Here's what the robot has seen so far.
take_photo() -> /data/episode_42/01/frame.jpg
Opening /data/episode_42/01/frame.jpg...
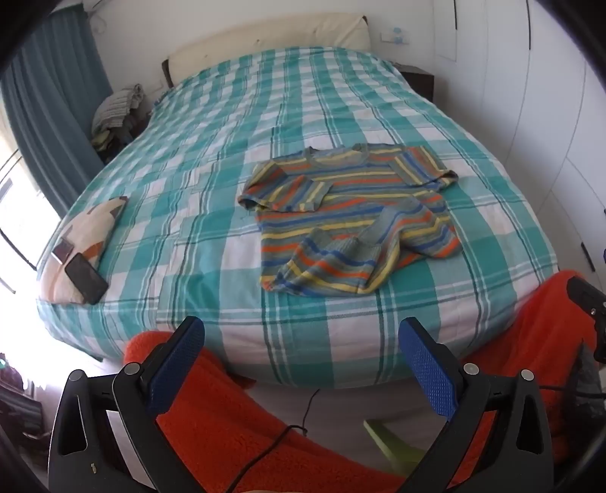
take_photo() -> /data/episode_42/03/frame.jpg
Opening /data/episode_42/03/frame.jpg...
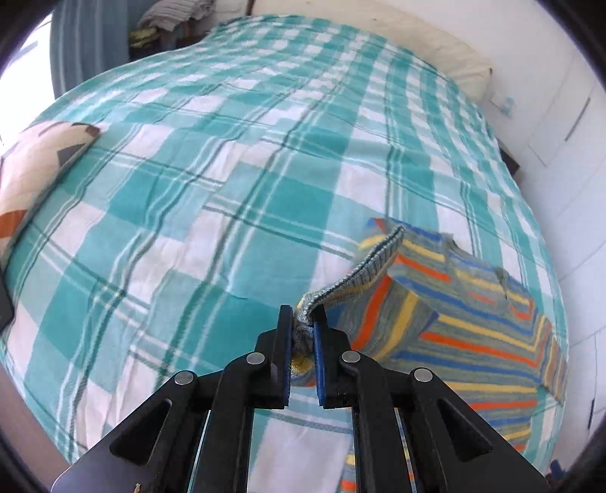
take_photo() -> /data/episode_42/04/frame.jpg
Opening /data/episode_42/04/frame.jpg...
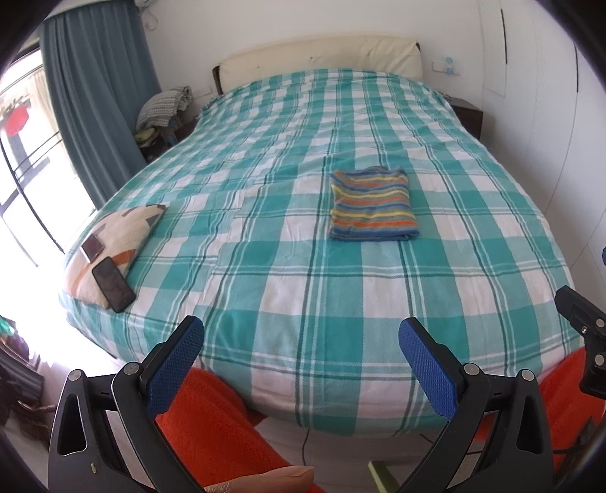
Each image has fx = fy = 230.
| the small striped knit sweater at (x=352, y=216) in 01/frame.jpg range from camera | 41.9cm |
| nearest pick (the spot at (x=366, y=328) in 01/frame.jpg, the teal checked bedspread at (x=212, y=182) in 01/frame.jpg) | the spot at (x=366, y=328) in 01/frame.jpg |
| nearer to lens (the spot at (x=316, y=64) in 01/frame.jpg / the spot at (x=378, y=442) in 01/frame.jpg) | the spot at (x=378, y=442) in 01/frame.jpg |
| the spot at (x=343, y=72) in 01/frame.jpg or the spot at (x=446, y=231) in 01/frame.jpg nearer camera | the spot at (x=446, y=231) in 01/frame.jpg |
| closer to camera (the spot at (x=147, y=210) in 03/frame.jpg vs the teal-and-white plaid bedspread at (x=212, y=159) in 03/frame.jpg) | the spot at (x=147, y=210) in 03/frame.jpg |
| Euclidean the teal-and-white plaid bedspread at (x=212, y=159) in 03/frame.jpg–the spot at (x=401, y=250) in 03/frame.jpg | 26.9cm |
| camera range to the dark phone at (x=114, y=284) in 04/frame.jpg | 45.6cm |
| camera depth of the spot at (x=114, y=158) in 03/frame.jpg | 25.3cm |
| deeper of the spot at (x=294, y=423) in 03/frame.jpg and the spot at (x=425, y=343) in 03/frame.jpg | the spot at (x=425, y=343) in 03/frame.jpg |
